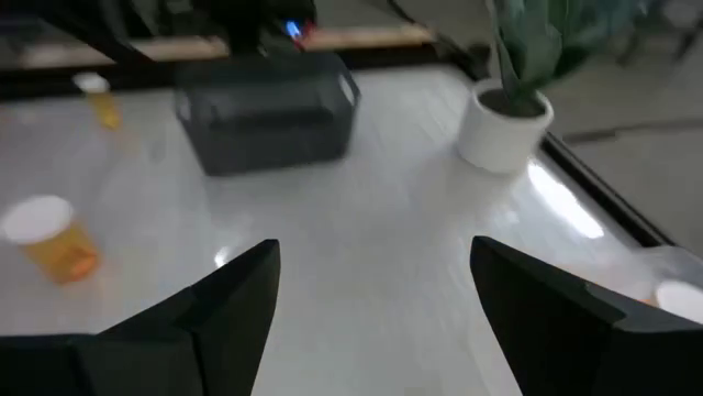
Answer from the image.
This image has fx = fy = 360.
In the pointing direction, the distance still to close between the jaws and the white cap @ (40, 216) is 15.7 centimetres.
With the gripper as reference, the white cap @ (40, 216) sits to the left.
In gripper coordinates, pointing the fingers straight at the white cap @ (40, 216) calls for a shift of 25.4 centimetres left and 5.6 centimetres down.
